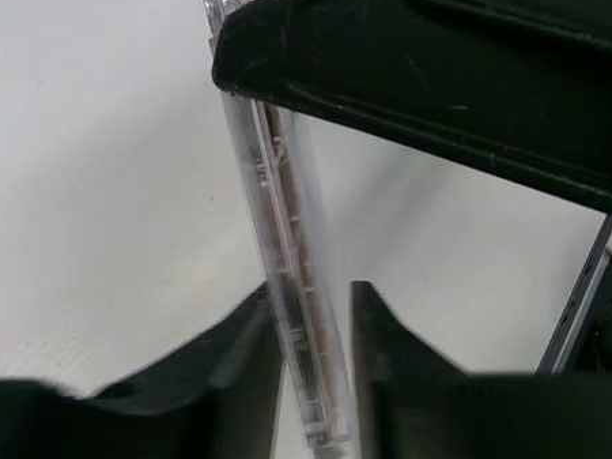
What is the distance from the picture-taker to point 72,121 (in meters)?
0.372

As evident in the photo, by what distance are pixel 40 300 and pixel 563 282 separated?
42.6cm

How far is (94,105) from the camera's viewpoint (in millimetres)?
382

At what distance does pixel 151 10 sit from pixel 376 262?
10.59 inches

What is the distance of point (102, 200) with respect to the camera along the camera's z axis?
358mm

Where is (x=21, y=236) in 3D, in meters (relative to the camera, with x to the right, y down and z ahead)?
(-0.173, 0.004, 0.332)

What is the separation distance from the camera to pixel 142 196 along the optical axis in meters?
0.369

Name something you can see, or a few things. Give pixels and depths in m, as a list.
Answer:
- palette [276, 168]: 0.111 m

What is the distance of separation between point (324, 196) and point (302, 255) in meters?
0.306

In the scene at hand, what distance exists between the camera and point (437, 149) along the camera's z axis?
0.291ft

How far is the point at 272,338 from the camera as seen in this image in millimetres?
126

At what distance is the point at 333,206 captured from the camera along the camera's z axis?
16.58 inches

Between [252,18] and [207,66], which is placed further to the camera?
[207,66]

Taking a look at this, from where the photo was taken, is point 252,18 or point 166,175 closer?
point 252,18

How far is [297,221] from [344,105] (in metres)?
0.034

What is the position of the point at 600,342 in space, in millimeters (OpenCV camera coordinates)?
(259, 100, 450)

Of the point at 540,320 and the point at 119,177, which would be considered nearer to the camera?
the point at 119,177

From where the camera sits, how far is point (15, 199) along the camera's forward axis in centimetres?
33.9
